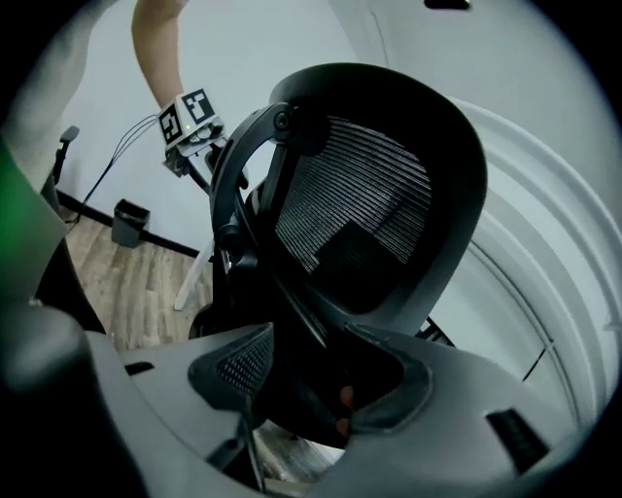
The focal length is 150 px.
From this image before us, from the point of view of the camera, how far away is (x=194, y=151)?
175 mm

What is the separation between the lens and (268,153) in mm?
1060

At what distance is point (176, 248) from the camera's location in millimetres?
1113

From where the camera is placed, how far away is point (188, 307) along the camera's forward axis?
0.884 m

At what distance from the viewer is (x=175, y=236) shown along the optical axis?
41.59 inches

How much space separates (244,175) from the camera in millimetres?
259

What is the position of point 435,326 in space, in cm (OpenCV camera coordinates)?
(82.5, 51.3, 73.6)

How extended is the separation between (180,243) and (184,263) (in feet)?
0.618

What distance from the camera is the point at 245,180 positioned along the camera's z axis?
26.4cm

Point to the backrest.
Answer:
(380, 194)

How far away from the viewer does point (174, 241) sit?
1072 millimetres

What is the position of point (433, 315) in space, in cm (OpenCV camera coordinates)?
(81.7, 44.5, 76.4)
